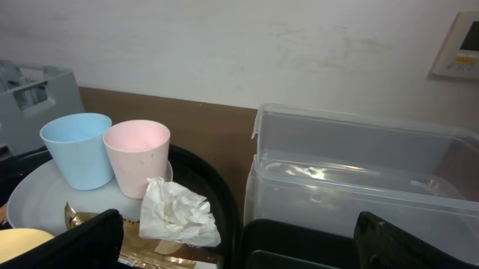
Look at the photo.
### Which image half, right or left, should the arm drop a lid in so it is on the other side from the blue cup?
Right

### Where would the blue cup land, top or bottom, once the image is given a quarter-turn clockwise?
Top

